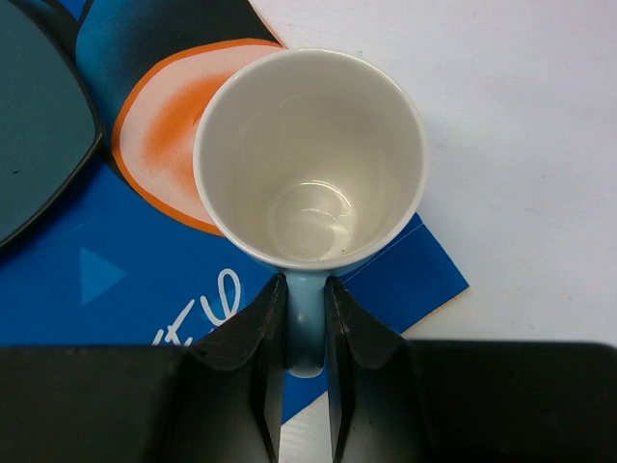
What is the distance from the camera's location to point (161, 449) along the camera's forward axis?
3.3 centimetres

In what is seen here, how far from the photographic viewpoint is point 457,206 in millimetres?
238

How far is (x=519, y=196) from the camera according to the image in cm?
23.8

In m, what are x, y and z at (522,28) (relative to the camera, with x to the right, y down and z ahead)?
(0.150, -0.139, 0.260)

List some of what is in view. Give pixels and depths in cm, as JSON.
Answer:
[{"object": "mug", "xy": [310, 154], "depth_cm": 17.3}]

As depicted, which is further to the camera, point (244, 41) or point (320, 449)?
point (244, 41)

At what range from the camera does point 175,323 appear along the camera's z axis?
227 millimetres

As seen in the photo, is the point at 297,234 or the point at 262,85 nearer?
the point at 262,85

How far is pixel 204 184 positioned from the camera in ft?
0.41

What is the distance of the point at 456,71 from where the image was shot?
10.02 inches

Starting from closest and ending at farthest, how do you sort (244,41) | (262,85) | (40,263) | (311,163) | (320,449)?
1. (262,85)
2. (311,163)
3. (320,449)
4. (40,263)
5. (244,41)

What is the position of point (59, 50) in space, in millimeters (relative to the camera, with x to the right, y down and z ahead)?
(-160, -116, 244)

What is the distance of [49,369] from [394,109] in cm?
12.9

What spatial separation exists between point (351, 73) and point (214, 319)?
158mm

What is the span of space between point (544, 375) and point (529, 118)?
266mm

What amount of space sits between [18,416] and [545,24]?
337mm

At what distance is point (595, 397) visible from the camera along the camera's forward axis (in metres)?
0.03

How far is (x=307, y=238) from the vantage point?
0.18m
